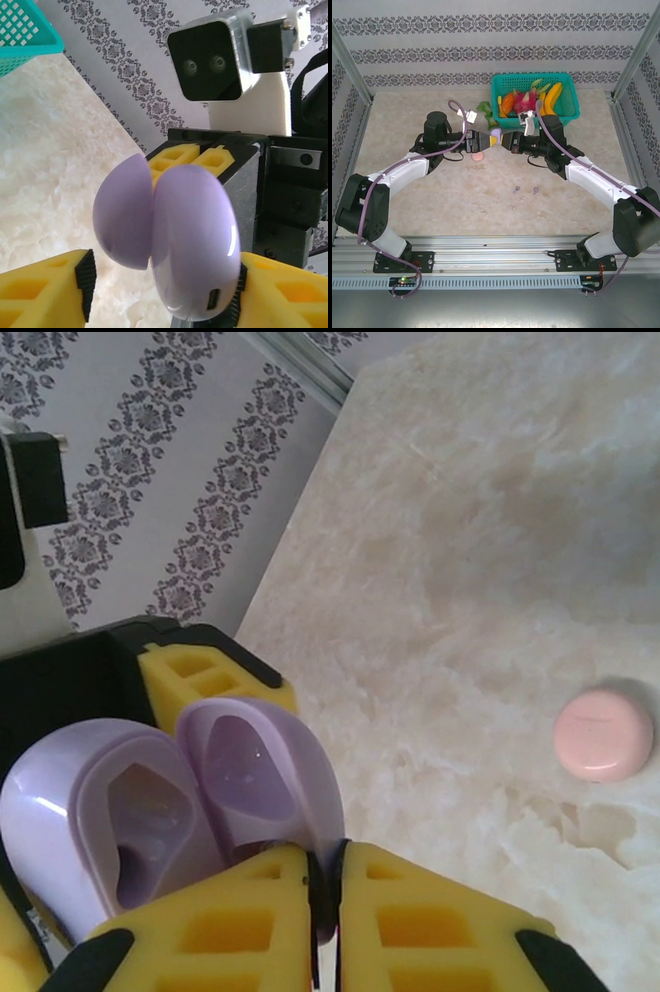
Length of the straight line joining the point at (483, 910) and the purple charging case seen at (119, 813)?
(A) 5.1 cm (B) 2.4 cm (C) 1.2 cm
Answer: A
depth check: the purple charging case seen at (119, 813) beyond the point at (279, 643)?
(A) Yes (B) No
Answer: B
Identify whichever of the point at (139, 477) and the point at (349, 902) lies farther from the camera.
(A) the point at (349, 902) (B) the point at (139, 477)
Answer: B
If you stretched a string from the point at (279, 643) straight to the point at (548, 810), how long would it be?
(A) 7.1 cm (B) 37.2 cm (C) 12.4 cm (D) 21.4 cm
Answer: B
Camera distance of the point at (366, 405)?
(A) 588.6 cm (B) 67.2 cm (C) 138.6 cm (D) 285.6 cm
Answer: B
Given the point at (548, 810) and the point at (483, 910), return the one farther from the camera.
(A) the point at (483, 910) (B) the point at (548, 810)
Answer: B
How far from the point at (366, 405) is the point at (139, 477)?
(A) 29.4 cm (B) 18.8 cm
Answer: A
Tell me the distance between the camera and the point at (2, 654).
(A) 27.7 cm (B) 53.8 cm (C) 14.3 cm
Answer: C
